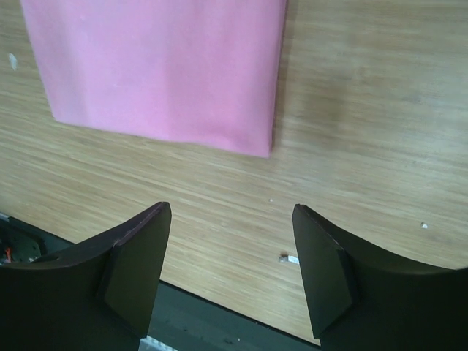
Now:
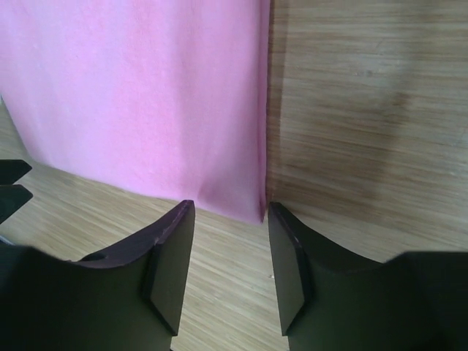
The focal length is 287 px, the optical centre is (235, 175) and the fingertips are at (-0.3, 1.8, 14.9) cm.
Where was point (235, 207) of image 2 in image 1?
[250, 145]
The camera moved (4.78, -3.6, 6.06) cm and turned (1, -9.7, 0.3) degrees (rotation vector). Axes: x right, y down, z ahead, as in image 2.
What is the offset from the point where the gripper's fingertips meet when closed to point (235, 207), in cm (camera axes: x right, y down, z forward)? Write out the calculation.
Same point in image 1: (250, 145)
Lens distortion: small
With the camera's turn undone = (250, 145) rotated by (-1, 9.7, -0.3) degrees = (299, 149)
Shift in x = 299 - 235 = 64 px
Pixels from centre = 299 - 235 = 64 px
Depth = (focal length × move right - pixels from centre × move ahead) / shift = (287 × 4.78 - 64 × 6.06) / 64 = (1371.86 - 387.84) / 64 = 984.02 / 64 = 15.4 cm
Right of the camera = (x - centre x) × depth / focal length = (235 - 235) × 15.4 / 287 = 0.0 cm
Down from the camera = (y - centre y) × depth / focal length = (207 - 175) × 15.4 / 287 = 1.7 cm
From the fingertips = (right, down, depth) - fingertips = (0.0, 1.7, 15.4) - (-0.3, 1.8, 14.9) = (0.3, -0.1, 0.5) cm
Would closing now pinch that exact spot? yes
